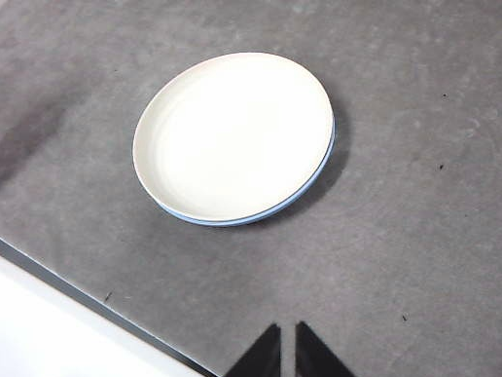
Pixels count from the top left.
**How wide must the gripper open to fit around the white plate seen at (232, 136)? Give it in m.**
0.202 m.

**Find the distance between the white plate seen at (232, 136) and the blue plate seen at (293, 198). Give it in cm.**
11.5 cm.

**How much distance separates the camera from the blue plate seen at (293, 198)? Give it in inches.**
15.6 in.

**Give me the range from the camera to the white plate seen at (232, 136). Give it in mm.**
461 mm.

